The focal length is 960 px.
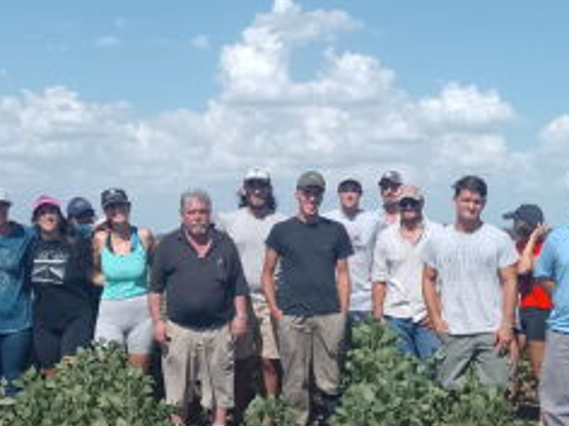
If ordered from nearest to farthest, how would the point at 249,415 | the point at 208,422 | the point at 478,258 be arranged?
the point at 249,415
the point at 478,258
the point at 208,422

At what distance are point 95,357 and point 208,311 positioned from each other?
38.9 inches

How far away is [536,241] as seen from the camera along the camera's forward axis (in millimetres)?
7578

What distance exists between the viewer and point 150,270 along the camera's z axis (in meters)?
7.14

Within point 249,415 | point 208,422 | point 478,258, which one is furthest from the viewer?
point 208,422

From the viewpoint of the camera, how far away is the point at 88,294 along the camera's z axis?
290 inches

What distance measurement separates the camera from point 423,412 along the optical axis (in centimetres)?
551

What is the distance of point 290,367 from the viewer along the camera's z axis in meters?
7.18

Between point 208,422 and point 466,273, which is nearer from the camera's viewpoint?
point 466,273

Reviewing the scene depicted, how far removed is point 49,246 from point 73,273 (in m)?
0.27

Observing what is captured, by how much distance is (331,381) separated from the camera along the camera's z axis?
23.9 feet

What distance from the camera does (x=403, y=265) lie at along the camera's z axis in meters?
7.51

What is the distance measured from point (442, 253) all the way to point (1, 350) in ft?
10.8

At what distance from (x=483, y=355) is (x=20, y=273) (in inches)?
134

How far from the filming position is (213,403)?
7.05 m

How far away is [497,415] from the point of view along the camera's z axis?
5.53 m

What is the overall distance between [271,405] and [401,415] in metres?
0.79

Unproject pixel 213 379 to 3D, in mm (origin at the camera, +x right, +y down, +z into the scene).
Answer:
(-521, 1213, 6973)

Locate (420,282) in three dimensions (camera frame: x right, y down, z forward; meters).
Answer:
(1.05, 0.54, 7.46)

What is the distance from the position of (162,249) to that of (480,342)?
2.35 metres

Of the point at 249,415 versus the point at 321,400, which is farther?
the point at 321,400

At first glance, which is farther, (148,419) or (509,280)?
(509,280)

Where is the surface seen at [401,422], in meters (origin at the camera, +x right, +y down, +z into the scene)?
(0.65, 1.17, 5.39)
